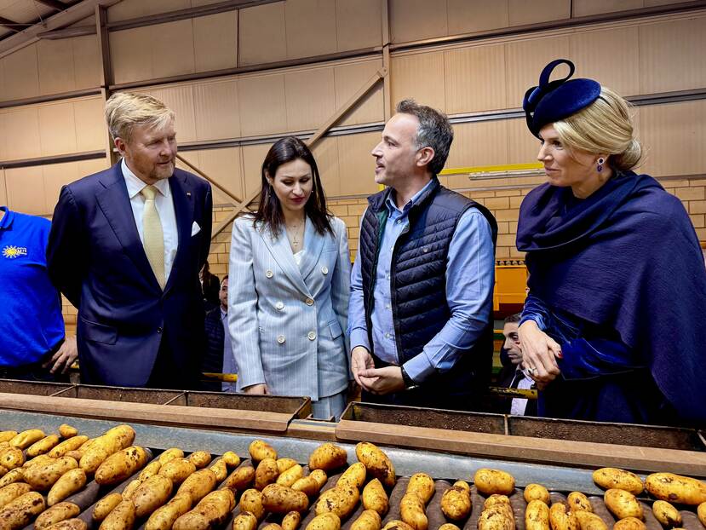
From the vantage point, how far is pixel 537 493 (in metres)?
1.04

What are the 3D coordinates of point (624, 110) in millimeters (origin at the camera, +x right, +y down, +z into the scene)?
(728, -414, 1418)

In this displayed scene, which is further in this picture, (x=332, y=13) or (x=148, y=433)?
(x=332, y=13)

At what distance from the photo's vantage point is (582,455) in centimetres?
109

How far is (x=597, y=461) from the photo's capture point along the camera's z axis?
1089 millimetres

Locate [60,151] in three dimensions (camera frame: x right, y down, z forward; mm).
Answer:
(-4439, -1728, 8050)

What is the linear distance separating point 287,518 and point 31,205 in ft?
29.3

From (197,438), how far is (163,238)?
944mm

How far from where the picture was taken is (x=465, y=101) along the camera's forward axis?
6.19 m

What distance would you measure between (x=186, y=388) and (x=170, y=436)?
816 mm

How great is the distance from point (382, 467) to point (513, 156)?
5530 mm

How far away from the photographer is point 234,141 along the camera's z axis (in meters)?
7.25

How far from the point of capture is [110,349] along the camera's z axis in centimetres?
198

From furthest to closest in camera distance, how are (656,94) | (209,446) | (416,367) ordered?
(656,94)
(416,367)
(209,446)

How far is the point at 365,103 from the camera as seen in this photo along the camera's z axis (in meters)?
6.57

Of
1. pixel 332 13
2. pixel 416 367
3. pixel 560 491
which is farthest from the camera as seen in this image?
pixel 332 13

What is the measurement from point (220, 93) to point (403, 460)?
22.7 ft

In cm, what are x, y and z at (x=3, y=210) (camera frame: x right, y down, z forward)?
(-159, -25, 241)

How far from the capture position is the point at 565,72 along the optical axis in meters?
5.77

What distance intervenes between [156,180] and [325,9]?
5405mm

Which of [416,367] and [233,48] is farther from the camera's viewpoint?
[233,48]

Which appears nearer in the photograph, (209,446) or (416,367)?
(209,446)

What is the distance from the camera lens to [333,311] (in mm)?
2129
